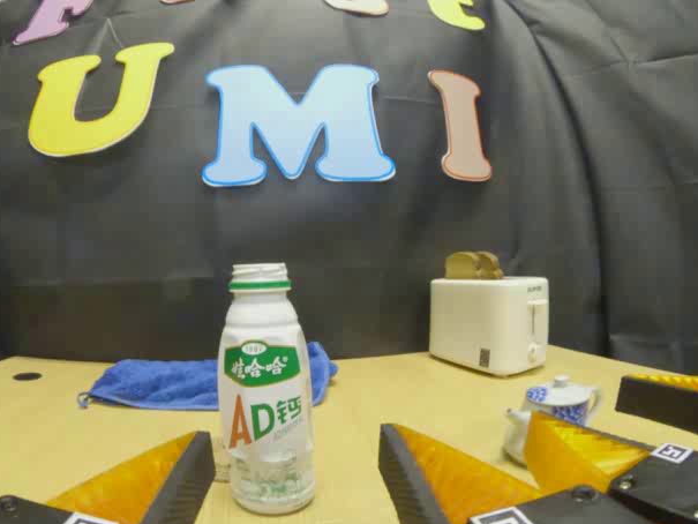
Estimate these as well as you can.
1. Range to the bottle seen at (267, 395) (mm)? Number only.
205
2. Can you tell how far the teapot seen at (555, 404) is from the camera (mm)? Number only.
249
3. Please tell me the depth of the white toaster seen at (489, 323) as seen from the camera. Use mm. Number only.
530
